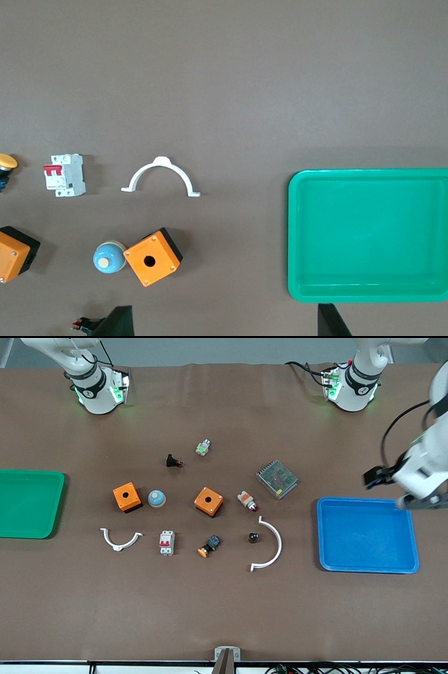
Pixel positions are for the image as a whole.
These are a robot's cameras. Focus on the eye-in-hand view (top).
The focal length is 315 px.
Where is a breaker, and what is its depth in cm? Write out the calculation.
Location: (64, 177)
Edges: (62, 155), (66, 196)
Apparent size = √((66 - 62)² + (196 - 155)²) = 41 px
Actual size ≈ 7.6 cm
Distance = focal length × actual size / apparent size = 315 × 7.6 / 41 = 58.4 cm
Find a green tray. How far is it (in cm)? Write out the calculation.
Location: (293, 245)
Edges: (376, 169), (377, 302)
Apparent size = √((377 - 376)² + (302 - 169)²) = 133 px
Actual size ≈ 26.3 cm
Distance = focal length × actual size / apparent size = 315 × 26.3 / 133 = 62.3 cm
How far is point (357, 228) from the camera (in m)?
0.624
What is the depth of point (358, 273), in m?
0.638
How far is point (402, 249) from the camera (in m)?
0.627
